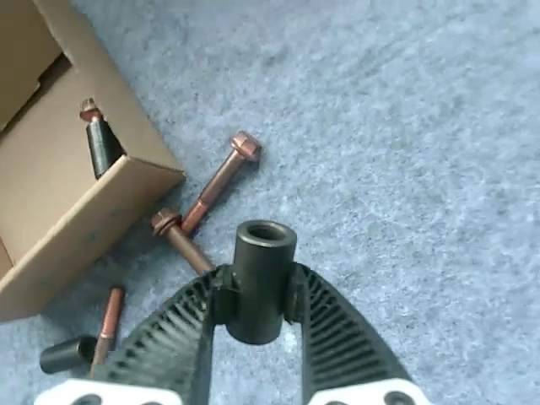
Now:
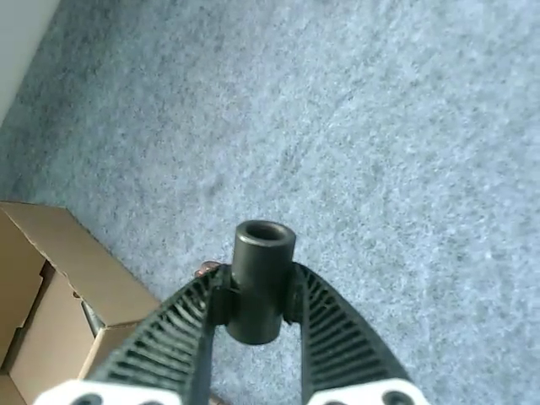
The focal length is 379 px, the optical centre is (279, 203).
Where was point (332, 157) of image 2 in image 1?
[416, 74]
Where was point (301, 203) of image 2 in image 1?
[365, 109]
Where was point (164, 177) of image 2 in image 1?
[222, 24]
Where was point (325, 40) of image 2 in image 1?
out of view
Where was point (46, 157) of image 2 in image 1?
out of view
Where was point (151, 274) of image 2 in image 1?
[171, 124]
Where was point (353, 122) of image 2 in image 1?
[454, 47]
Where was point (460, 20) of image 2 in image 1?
out of view
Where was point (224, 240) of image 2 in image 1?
[266, 118]
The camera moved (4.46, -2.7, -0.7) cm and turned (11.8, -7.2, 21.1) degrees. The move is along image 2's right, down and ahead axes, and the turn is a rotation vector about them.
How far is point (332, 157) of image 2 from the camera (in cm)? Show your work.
In image 1: (416, 74)
Lens distortion: small
Without the rotation = (416, 74) rotated by (-11.8, 7.2, -21.1) degrees = (419, 103)
Shift in x = 419 - 332 = 87 px
Pixels from centre = 419 - 279 = 140 px
Depth = (focal length * move right - pixels from centre * move ahead) / shift = (379 * 4.46 - 140 * (-0.7)) / 87 = (1690.34 - (-98)) / 87 = 1788.34 / 87 = 20.6 cm
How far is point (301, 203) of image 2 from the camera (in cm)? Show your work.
In image 1: (365, 109)
Lens distortion: small
Without the rotation = (365, 109) rotated by (-11.8, 7.2, -21.1) degrees = (386, 153)
Shift in x = 386 - 301 = 85 px
Pixels from centre = 386 - 279 = 107 px
Depth = (focal length * move right - pixels from centre * move ahead) / shift = (379 * 4.46 - 107 * (-0.7)) / 85 = (1690.34 - (-74.9)) / 85 = 1765.24 / 85 = 20.8 cm
